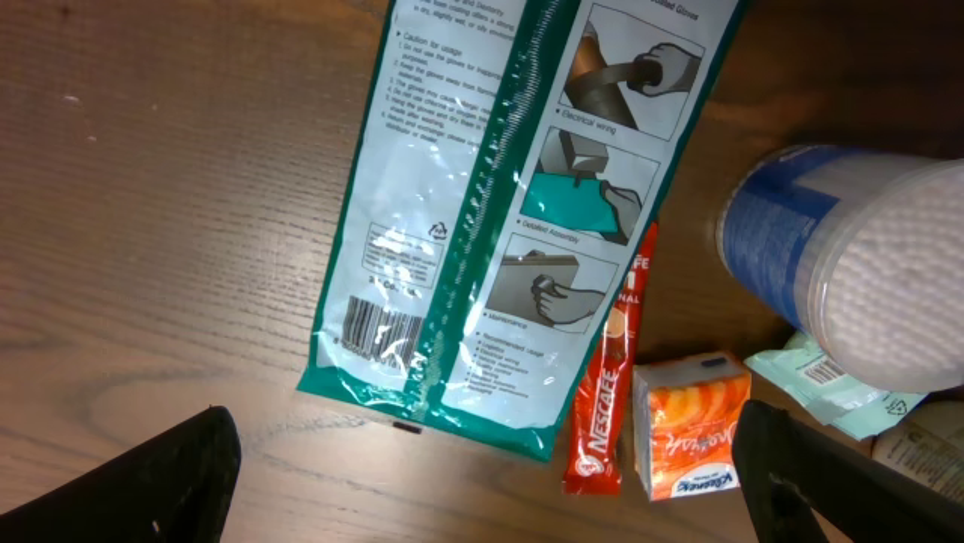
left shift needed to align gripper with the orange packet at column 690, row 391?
nope
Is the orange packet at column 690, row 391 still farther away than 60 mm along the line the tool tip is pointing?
yep
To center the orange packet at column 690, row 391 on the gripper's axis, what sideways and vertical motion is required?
right 101 mm, down 79 mm
